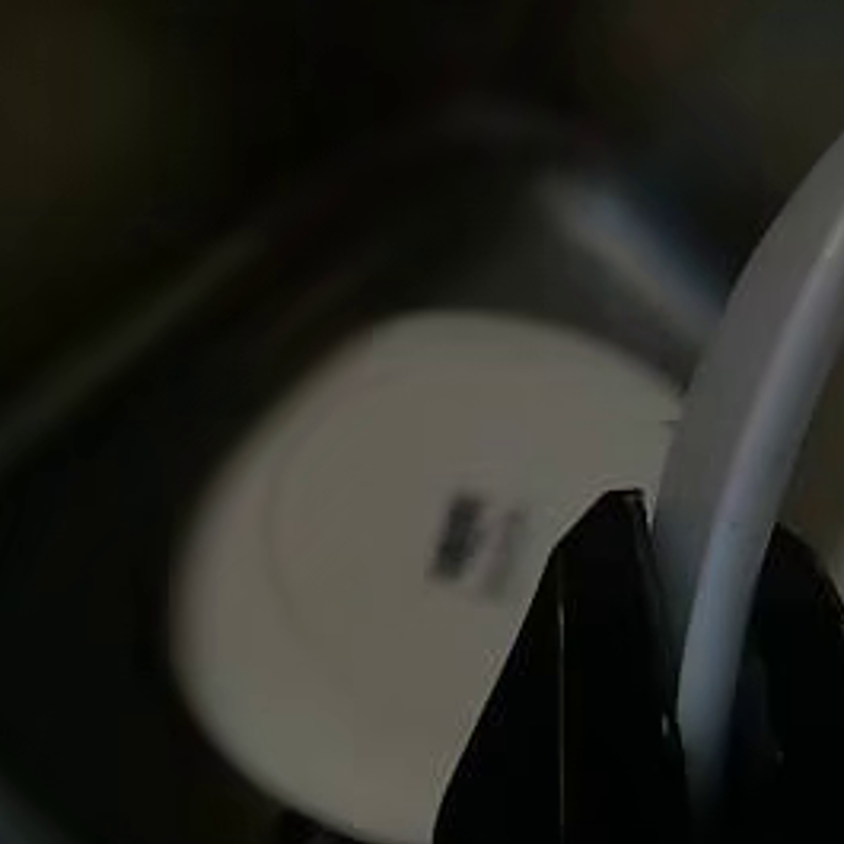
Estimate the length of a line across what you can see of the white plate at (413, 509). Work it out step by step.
Actual span ≈ 15.8 cm
Opposite edges: (251, 777), (528, 320)
Span in pixels = √((528 - 251)² + (777 - 320)²) = 534 px
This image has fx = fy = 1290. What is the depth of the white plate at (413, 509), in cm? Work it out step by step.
Distance from the camera = focal length · actual span / span in pixels = 1290 · 15.8 / 534 = 38.2 cm
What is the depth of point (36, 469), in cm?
35.6
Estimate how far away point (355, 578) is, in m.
0.35
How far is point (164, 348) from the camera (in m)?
0.39
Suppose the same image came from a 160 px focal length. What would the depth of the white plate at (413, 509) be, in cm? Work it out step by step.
Distance from the camera = focal length · actual span / span in pixels = 160 · 15.8 / 534 = 4.7 cm
